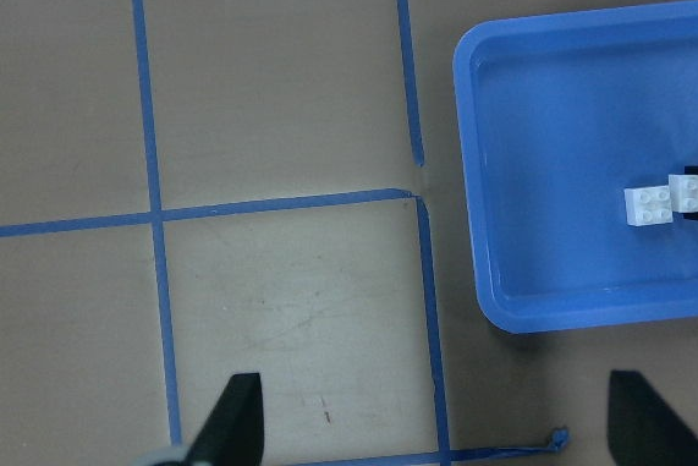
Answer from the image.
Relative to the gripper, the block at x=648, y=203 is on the right.
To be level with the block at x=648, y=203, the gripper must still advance 333 mm.
